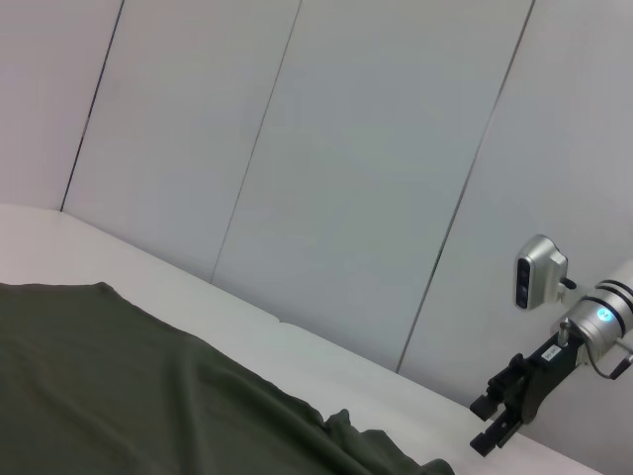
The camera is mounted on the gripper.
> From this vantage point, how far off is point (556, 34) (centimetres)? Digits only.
86.1
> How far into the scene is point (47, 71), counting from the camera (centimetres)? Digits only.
107.8
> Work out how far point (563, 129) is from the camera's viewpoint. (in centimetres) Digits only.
85.3
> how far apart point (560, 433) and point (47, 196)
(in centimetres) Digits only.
97.8
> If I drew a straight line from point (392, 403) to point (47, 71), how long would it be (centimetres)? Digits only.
82.1
